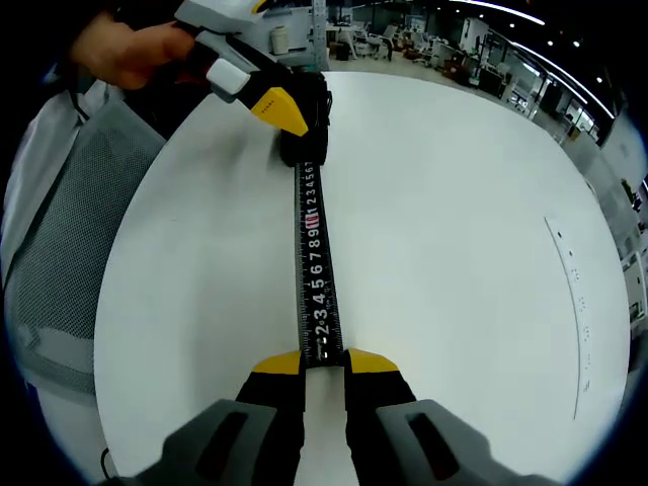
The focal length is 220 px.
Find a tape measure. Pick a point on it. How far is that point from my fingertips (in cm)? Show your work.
Where the fingertips would meet: at (334, 348), depth: about 12.5 cm
Tape measure: at (320, 331), depth: about 11.6 cm
Ahead = object depth - fingertip depth = 11.6 - 12.5 = -0.9 cm
Right of the fingertips: about -0.8 cm
Down from the fingertips: about -1.5 cm
Straight-line distance = sqrt(ahead^2 + right^2 + down^2) = sqrt((-0.9)^2 + (-0.8)^2 + (-1.5)^2) = 1.9 cm
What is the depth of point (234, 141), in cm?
23.6
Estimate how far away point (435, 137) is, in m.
0.24
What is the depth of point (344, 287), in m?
0.15
